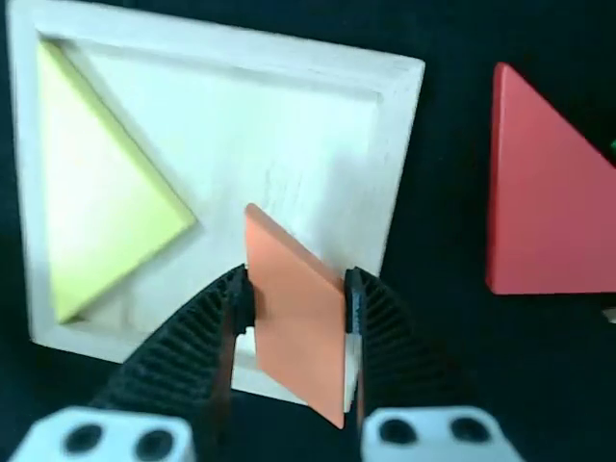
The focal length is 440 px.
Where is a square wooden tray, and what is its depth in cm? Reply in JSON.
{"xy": [292, 125], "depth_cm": 13.5}
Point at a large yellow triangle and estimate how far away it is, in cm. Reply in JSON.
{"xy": [114, 212], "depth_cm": 14.8}
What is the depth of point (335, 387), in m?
0.140
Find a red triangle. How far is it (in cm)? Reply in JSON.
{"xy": [552, 194], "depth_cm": 12.8}
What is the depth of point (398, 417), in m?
0.078
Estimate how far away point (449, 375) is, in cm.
8.9
